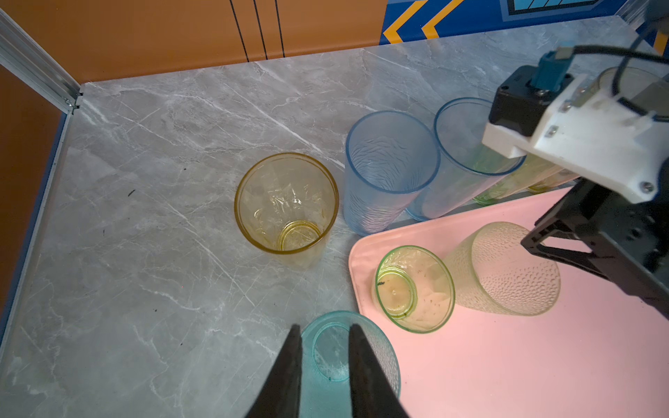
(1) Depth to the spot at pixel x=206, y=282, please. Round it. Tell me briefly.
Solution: Estimated at 29 cm.
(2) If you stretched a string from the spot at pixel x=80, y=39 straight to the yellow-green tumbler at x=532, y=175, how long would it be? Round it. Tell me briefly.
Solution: About 69 cm, straight-line.
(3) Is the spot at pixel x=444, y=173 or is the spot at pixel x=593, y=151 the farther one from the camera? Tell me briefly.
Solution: The spot at pixel x=444, y=173 is further away.
